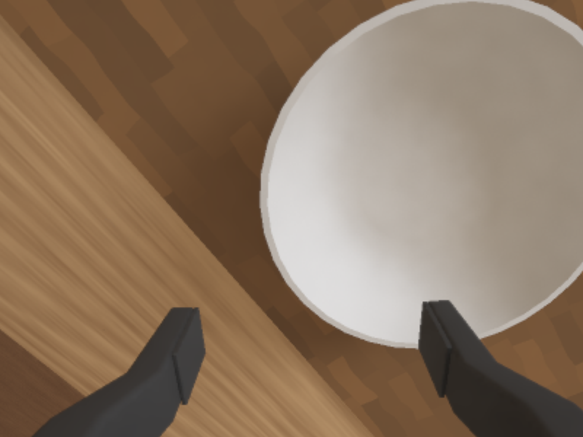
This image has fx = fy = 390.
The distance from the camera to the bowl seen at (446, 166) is 18.1 cm.
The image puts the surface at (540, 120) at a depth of 16.4 cm.
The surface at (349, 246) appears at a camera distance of 19.4 cm.
